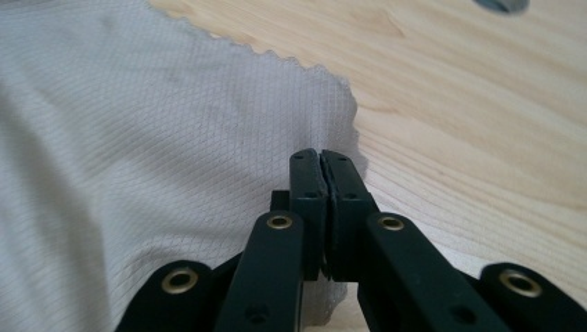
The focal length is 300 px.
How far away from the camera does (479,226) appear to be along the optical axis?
14.6cm

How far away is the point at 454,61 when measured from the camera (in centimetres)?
19.4

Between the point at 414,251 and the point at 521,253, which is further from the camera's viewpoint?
the point at 521,253

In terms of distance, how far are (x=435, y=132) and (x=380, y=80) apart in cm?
4.4

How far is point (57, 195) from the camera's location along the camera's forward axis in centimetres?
12.6

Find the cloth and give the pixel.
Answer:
(140, 139)

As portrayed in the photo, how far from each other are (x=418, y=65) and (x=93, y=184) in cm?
19.0

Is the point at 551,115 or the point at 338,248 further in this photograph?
the point at 551,115

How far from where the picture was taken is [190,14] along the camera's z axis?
0.195 metres

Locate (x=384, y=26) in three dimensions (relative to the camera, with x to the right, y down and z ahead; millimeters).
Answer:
(62, -94, 203)

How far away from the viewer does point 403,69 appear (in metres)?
0.187

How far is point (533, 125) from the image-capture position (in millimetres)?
176

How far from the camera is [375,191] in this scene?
0.150m

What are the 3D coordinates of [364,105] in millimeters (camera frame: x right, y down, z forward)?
(41, -34, 173)

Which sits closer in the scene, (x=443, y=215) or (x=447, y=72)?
(x=443, y=215)

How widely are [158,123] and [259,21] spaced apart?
10.8 centimetres

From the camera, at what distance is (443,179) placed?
0.156 metres

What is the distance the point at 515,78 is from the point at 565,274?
0.395ft
